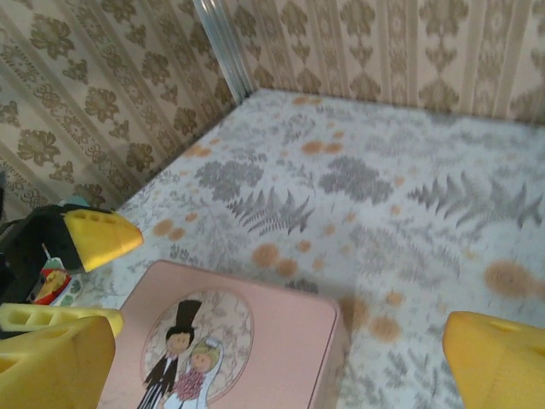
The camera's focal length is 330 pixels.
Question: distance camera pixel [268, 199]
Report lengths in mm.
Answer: Around 554 mm

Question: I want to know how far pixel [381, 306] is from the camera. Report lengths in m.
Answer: Around 0.376 m

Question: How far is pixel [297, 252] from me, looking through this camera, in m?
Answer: Around 0.463 m

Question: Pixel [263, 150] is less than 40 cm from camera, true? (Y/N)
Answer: N

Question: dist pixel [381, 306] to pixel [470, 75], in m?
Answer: Around 0.387 m

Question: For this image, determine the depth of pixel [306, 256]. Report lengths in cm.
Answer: Around 45.4 cm

